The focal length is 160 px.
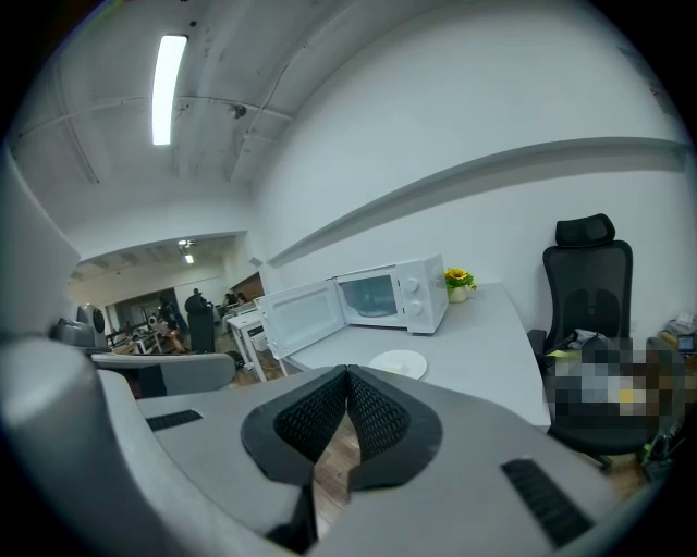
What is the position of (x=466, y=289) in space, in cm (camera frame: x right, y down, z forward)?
(60.5, 4.1, 74.4)

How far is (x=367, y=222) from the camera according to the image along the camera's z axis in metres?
1.395

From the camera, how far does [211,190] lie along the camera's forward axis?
2.109m

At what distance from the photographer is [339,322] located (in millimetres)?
776

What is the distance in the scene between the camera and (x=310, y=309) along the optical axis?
69.4 centimetres

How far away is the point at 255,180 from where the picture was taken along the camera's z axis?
244.2cm

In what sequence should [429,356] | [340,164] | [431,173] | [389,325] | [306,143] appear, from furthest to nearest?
[306,143] → [340,164] → [431,173] → [389,325] → [429,356]

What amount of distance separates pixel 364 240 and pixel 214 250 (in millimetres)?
5893

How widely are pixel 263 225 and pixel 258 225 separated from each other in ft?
0.672

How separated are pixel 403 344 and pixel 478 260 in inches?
32.82

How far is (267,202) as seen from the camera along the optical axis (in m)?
2.258

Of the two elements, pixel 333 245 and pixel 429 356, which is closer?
pixel 429 356

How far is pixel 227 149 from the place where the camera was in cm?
181.2

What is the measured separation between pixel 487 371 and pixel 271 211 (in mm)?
2730

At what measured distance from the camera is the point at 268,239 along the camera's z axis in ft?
8.071

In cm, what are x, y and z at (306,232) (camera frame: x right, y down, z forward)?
(-47.4, -55.6, 176.3)

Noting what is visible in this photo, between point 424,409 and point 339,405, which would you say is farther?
point 339,405
